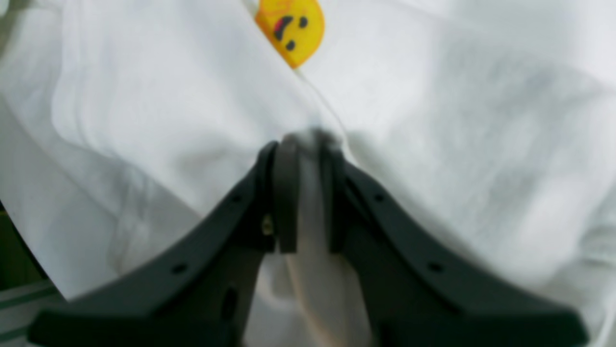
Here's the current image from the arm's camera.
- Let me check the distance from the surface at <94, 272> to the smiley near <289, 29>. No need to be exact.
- 19 centimeters
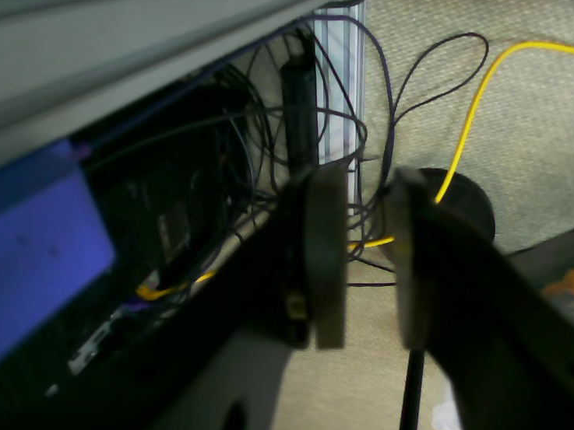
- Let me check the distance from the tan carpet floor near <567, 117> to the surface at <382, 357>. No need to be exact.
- 68 centimeters
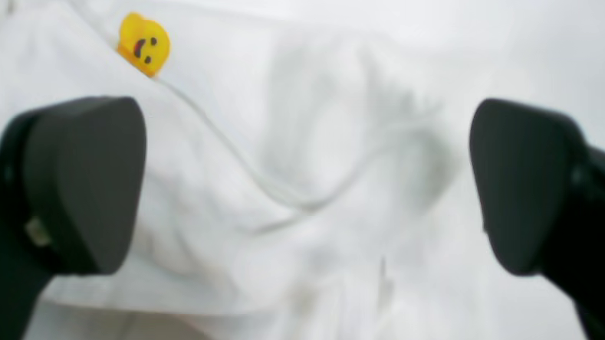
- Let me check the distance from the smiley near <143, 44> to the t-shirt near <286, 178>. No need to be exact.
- 11 centimeters
